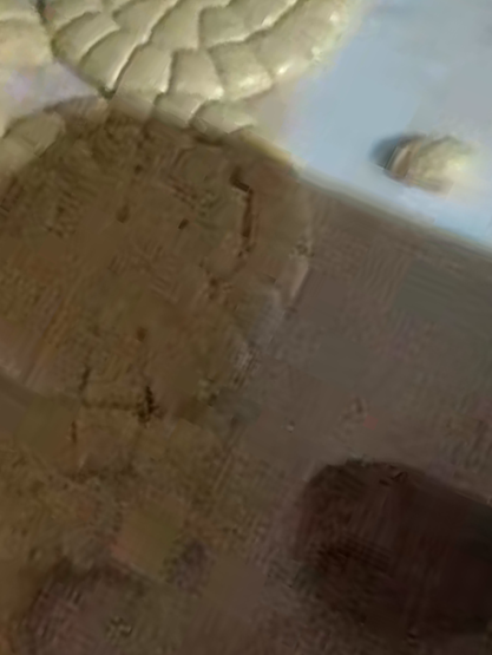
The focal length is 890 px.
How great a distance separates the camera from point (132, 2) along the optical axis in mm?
774

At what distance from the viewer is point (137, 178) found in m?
0.67

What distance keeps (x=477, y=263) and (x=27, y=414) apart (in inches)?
13.27

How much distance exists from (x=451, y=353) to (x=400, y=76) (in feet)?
0.86

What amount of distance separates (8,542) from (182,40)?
1.488ft

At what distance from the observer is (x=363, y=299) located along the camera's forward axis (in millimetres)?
654

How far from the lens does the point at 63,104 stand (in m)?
0.73

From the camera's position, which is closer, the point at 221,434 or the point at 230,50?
the point at 221,434

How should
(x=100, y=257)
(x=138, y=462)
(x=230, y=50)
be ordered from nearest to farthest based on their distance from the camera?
1. (x=138, y=462)
2. (x=100, y=257)
3. (x=230, y=50)

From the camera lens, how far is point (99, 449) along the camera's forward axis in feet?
1.91

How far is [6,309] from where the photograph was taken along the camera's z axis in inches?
24.68

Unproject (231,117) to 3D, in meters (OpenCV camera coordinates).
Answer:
(-0.011, -0.168, 0.698)

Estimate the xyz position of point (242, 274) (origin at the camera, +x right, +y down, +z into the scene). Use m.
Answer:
(-0.004, -0.039, 0.639)

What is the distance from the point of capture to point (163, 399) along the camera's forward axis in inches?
23.67

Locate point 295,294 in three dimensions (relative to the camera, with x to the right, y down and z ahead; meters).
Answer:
(0.034, -0.025, 0.643)

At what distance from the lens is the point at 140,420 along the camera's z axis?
593 mm

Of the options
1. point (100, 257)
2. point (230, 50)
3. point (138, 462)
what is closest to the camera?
point (138, 462)

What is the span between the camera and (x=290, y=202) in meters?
0.66

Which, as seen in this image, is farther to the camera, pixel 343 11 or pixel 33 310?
pixel 343 11

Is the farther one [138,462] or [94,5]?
[94,5]

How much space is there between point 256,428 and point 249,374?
0.04 m

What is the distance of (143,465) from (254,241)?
0.18 meters

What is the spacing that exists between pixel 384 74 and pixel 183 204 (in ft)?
0.77
